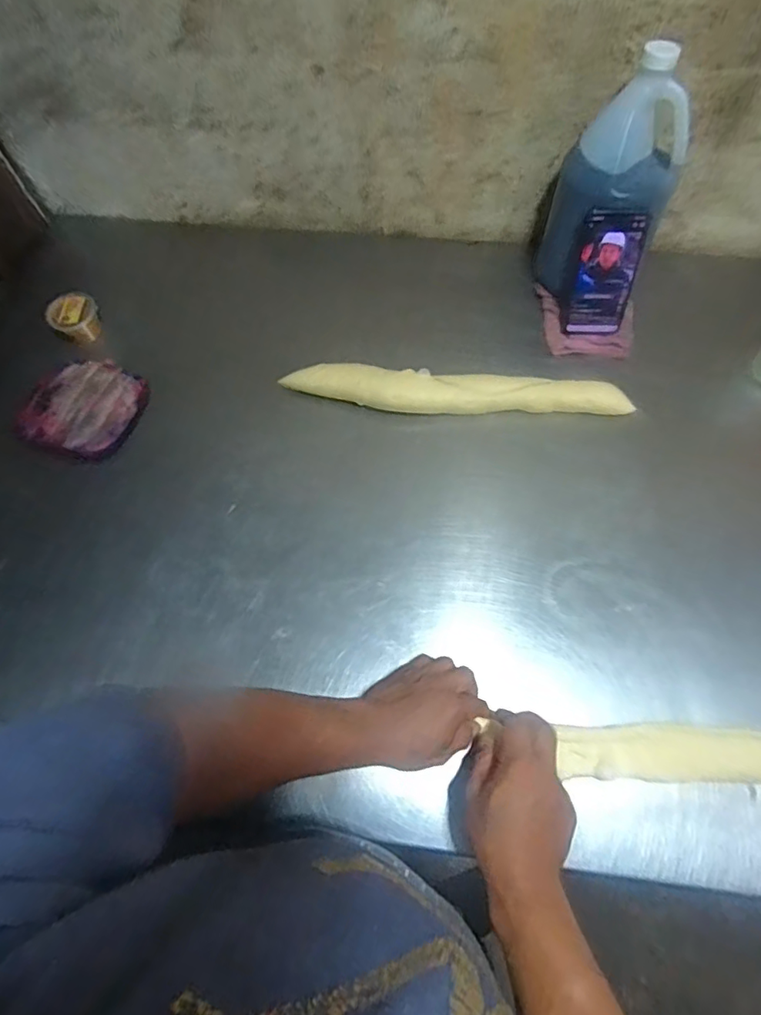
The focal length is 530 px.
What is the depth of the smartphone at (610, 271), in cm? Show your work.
Edge pixels: (620, 209), (582, 335)
True size parallel to the image plane ≈ 17.8 cm
Apparent size = √((620 - 582)² + (335 - 209)²) = 132 px
Depth = focal length × true size / apparent size = 530 × 17.8 / 132 = 71.5 cm
